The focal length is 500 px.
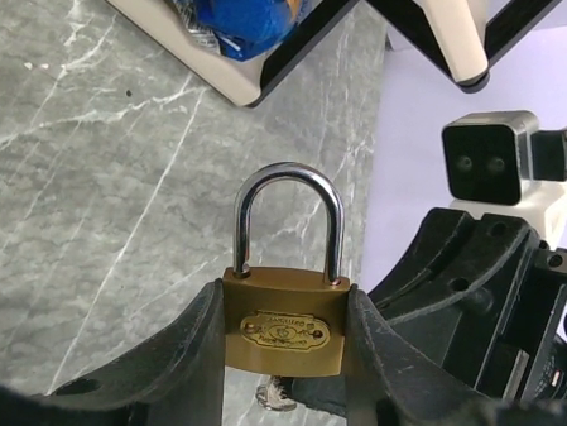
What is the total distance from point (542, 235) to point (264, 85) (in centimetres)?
31.5

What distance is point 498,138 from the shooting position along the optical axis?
0.226 meters

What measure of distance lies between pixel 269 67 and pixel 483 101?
16.51 inches

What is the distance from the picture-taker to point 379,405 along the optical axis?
6.9cm

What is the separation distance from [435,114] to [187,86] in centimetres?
47.8

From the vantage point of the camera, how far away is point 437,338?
7.56 inches

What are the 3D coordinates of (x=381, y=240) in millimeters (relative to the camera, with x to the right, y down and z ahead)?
(157, 44, 780)

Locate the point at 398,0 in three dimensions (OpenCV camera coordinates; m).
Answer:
(0.100, -0.183, 0.431)

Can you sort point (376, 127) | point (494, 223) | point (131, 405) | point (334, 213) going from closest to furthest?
point (131, 405) → point (334, 213) → point (494, 223) → point (376, 127)

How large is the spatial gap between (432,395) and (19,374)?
0.309m

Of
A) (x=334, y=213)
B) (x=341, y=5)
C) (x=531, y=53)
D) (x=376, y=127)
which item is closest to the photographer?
(x=334, y=213)

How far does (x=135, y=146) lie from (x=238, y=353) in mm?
276

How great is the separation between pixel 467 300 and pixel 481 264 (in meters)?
0.015

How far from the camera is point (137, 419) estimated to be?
62 millimetres

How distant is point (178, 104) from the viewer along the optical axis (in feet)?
1.387

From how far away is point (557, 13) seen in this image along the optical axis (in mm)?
691

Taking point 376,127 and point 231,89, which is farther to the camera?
point 376,127

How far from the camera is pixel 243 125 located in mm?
496

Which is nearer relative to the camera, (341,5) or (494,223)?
(494,223)

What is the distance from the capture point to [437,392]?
7.2 centimetres

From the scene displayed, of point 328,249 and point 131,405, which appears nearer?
point 131,405

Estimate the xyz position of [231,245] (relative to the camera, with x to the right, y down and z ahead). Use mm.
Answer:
(-49, 32, 480)

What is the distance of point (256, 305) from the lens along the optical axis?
0.460ft
